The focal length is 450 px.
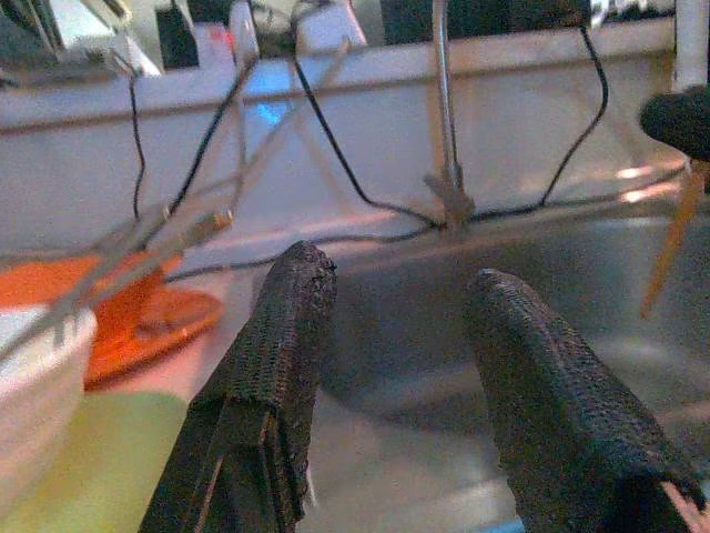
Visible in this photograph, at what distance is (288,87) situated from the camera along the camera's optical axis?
519 millimetres

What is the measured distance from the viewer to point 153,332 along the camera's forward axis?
1.151 ft

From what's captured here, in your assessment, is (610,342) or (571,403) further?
(610,342)

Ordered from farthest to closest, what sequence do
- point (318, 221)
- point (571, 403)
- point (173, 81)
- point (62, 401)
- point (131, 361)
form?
point (318, 221) → point (173, 81) → point (131, 361) → point (62, 401) → point (571, 403)

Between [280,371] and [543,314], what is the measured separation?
45 mm

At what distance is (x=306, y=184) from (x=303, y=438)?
511mm

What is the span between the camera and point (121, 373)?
29.2 cm

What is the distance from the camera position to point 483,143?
0.607 m

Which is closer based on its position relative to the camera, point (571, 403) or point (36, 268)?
point (571, 403)

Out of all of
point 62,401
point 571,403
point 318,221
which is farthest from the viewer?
point 318,221

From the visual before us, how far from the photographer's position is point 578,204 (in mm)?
647

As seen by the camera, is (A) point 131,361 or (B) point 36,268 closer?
(A) point 131,361

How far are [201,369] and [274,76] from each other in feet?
1.200

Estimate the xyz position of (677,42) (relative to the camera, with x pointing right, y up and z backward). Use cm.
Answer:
(40.5, 29.1, -56.9)

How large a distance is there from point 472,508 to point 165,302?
12.74 inches

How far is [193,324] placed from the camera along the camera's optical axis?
0.328m

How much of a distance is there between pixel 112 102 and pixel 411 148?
35.0 centimetres

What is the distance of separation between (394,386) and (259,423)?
47.4cm

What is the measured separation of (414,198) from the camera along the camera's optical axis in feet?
1.963

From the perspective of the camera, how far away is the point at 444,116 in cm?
53.7

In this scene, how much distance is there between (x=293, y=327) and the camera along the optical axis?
73 millimetres

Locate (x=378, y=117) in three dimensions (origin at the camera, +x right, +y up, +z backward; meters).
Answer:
(0.023, 0.192, -0.563)

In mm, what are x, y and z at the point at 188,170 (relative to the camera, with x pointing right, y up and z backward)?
(-199, 115, -516)
